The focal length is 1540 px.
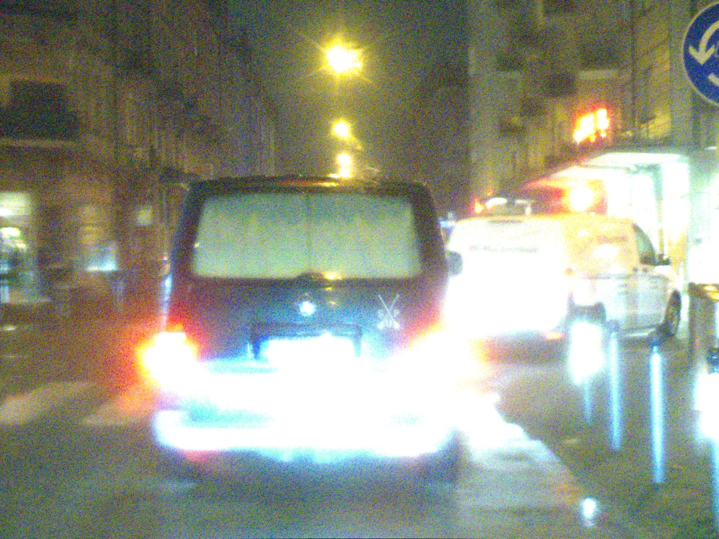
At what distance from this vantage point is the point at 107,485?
962 cm

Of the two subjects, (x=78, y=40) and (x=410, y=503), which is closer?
(x=410, y=503)

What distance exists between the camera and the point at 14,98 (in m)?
42.3

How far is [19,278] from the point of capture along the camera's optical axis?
138 ft

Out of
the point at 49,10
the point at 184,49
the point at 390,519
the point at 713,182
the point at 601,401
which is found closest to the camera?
the point at 390,519

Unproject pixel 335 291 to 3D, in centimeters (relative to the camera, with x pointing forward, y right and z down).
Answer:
(871, -13, 12)

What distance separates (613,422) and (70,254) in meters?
33.1

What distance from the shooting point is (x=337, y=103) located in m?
8.61

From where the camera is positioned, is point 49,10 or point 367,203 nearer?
point 367,203

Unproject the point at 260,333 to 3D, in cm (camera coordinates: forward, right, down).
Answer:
(873, -56, 36)

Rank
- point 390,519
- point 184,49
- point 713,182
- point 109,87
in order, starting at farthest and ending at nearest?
point 184,49 > point 109,87 > point 713,182 > point 390,519

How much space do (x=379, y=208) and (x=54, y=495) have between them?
8.87 ft

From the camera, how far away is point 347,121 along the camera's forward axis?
869 centimetres

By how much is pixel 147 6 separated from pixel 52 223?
673 inches

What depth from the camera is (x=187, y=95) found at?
6654 centimetres

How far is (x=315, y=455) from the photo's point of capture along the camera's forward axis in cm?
865

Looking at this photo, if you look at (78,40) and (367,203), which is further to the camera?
(78,40)

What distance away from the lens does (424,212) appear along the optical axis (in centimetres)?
888

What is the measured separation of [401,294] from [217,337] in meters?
1.07

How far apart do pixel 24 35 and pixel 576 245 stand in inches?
1069

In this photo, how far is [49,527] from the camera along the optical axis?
840 cm

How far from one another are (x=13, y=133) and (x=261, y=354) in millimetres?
34423

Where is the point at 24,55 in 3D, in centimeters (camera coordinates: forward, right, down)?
(4216, -920, -585)
